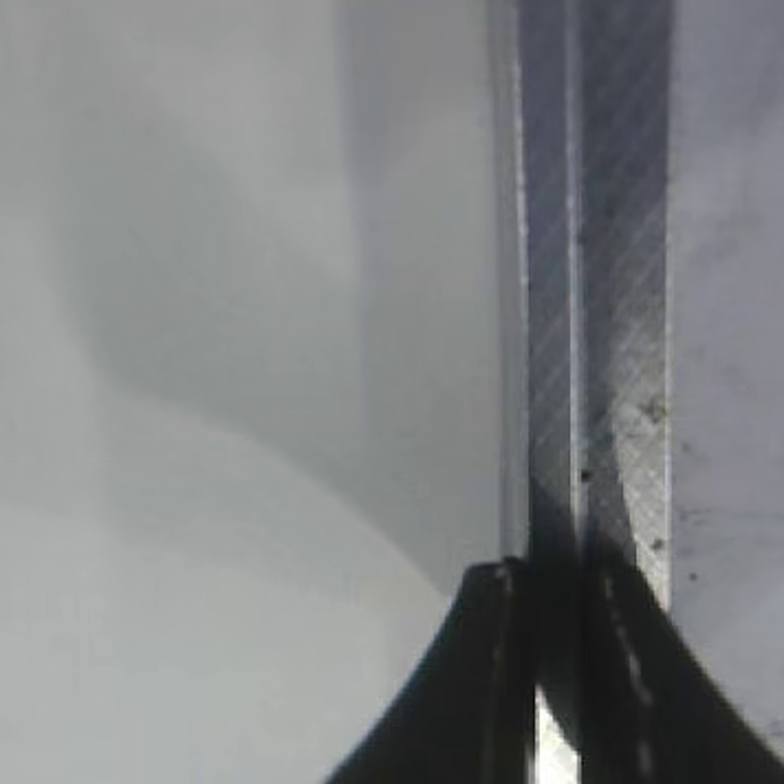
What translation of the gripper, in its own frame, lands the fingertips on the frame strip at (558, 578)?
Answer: 0.0 cm left, then 0.8 cm up, then 0.8 cm forward
